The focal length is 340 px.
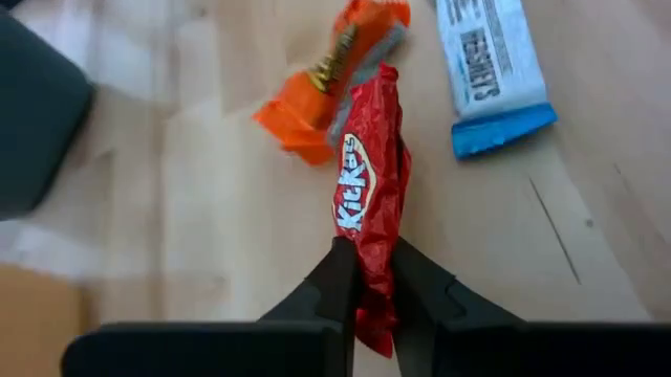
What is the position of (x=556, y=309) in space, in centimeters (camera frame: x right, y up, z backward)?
(6.3, -3.4, -9.7)

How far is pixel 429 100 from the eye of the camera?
13.6 centimetres

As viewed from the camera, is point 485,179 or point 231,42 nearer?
point 485,179

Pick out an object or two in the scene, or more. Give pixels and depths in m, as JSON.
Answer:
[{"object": "red foil-wrapped candy bar", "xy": [368, 199], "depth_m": 0.095}]

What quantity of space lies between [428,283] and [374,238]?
0.022 meters

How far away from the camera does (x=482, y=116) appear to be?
0.385ft

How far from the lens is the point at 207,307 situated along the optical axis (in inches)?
5.76

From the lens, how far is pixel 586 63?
0.117 meters

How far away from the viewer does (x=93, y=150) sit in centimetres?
22.3

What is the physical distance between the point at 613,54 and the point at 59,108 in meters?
0.301

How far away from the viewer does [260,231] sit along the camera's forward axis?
0.486 feet

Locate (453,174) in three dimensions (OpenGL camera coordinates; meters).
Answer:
(0.041, 0.006, -0.122)

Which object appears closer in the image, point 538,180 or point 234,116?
point 538,180

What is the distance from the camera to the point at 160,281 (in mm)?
162

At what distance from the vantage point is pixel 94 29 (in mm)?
285

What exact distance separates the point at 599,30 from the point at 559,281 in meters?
0.089

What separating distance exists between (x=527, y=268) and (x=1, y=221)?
32.8 centimetres

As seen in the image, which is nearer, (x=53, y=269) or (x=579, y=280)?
(x=579, y=280)
